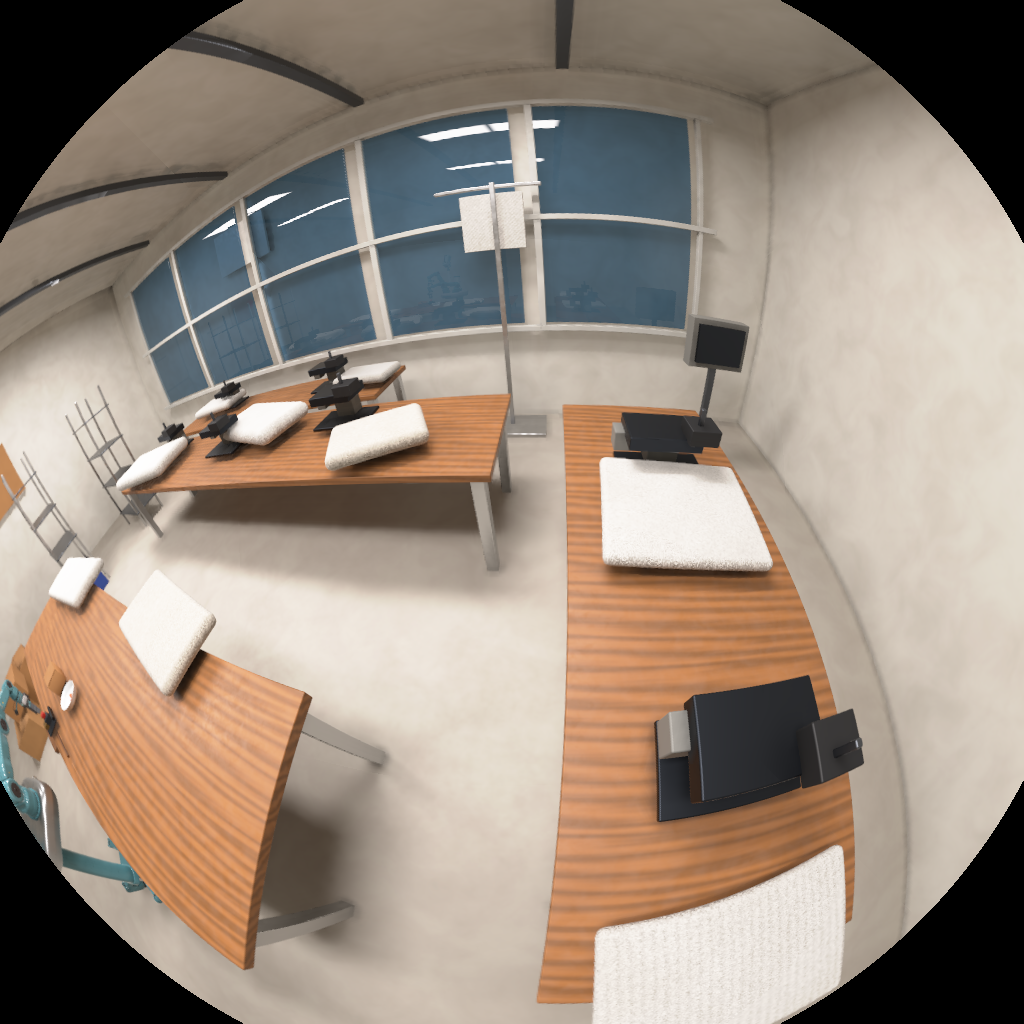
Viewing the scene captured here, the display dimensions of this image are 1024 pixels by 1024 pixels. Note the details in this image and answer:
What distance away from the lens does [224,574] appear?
7.060ft

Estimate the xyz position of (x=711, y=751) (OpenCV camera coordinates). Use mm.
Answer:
(363, 436, 456)

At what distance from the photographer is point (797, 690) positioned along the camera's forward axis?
0.493 m

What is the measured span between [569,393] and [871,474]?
9.181 feet

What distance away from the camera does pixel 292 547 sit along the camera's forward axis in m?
2.339

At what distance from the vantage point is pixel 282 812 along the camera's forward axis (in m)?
0.973

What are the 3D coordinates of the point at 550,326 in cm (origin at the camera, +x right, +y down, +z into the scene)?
(34.2, -164.6, 278.0)

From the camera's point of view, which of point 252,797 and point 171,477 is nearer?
point 252,797

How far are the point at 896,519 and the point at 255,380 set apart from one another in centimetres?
627.8

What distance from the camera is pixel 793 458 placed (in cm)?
228.9

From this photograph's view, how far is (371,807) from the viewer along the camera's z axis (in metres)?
1.073

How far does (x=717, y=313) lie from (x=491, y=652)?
11.232 feet

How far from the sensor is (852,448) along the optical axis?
154.0 centimetres

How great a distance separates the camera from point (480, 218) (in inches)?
80.81

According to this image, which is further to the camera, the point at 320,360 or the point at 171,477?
the point at 320,360

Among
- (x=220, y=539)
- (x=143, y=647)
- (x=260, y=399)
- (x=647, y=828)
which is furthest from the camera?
(x=260, y=399)

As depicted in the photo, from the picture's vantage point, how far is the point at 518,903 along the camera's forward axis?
0.746 m

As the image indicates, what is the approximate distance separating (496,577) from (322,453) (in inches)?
50.60

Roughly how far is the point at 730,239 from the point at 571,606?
3.415 metres

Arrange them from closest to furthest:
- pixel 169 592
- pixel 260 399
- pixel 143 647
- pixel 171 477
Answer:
pixel 143 647
pixel 169 592
pixel 171 477
pixel 260 399

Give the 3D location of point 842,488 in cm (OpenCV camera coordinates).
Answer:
(234.2, -16.7, 167.5)

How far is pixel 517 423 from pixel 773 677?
3019 mm
